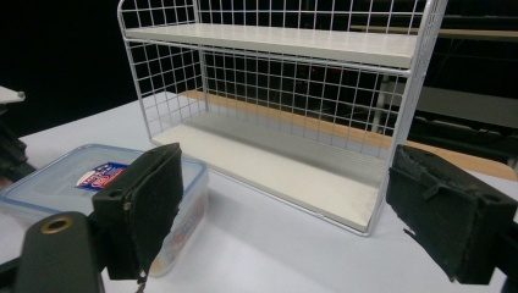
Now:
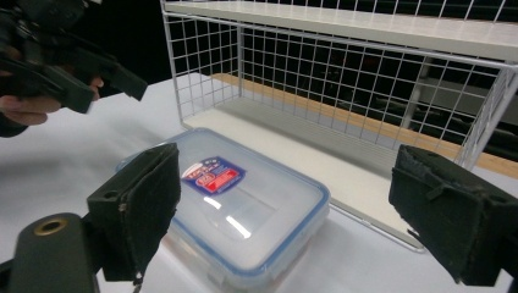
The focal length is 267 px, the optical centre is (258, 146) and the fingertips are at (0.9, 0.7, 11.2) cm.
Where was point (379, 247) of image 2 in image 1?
[326, 234]
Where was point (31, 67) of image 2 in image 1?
out of view
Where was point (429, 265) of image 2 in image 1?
[373, 247]
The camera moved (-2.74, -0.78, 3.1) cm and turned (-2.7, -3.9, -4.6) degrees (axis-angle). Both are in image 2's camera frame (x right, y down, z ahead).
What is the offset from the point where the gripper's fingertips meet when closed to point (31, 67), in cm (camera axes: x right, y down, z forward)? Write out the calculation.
Match in image 1: out of view, so can't triangulate
Estimated depth ~ 21.4 cm
Right of the camera ~ -18.5 cm
Down from the camera ~ -6.4 cm
Offset = (right, down, depth) - fingertips = (-18.5, -6.4, 21.4) - (0.9, 0.7, 11.2) = (-19.4, -7.1, 10.2) cm
Between the fingers? no
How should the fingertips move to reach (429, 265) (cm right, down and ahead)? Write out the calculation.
Match in image 1: (373, 247)
Lens distortion: small
Corrected for the turn = (373, 247) rotated by (2.7, 3.9, 4.6) degrees = (385, 245)
Shift in x = 385 - 429 = -44 px
Pixels from centre = 385 - 258 = 127 px
Depth = (focal length * move right - pixels from centre * move ahead) / shift = (267 * (-2.74) - 127 * 3.1) / (-44) = (-731.58 - 393.7) / (-44) = -1125.28 / (-44) = 25.6 cm
Right of the camera ~ 16.6 cm
Down from the camera ~ 11.7 cm
Offset = (right, down, depth) - fingertips = (16.6, 11.7, 25.6) - (0.9, 0.7, 11.2) = (15.7, 11.0, 14.4) cm
Between the fingers? no
